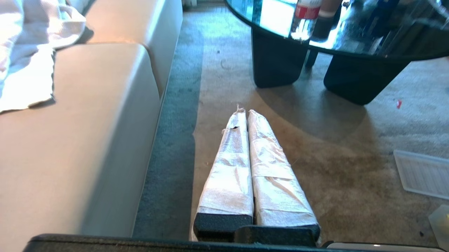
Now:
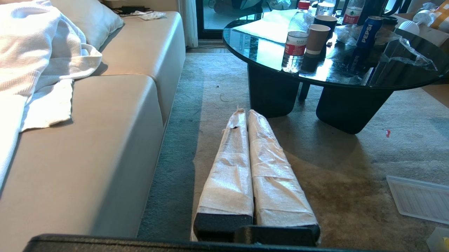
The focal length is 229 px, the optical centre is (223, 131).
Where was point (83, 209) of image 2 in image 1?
[70, 204]
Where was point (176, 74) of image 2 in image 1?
[173, 40]
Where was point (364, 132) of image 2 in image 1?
[374, 102]
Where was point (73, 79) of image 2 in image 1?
[54, 49]
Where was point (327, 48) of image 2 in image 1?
[343, 8]
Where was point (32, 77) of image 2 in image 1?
[5, 49]
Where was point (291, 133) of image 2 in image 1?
[296, 104]
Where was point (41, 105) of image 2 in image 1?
[19, 82]
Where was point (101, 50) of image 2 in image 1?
[85, 12]
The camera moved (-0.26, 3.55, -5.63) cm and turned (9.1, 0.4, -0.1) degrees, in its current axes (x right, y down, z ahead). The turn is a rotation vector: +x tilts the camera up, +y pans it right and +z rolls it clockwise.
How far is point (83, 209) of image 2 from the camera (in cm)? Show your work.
Match in image 1: (70, 204)
Lens distortion: small
Corrected for the turn = (70, 204) rotated by (-9.1, -0.4, 0.1) degrees = (57, 247)
Parallax in y = 247 − 209 = 38 px
Pixels from centre = 247 − 131 = 116 px
Depth = (focal length × move down − pixels from centre × move ahead) / parallax = (229 × 3.55 − 116 × (-5.63)) / 38 = (812.95 − (-653.08)) / 38 = 1466.03 / 38 = 38.6 cm
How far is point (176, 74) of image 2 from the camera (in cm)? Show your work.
Match in image 1: (173, 40)
Lens distortion: small
Corrected for the turn = (173, 40) rotated by (-9.1, -0.4, 0.1) degrees = (174, 80)
Parallax in y = 80 − 74 = 6 px, too small to triangulate
Depth by eye ≈ 118.1 cm
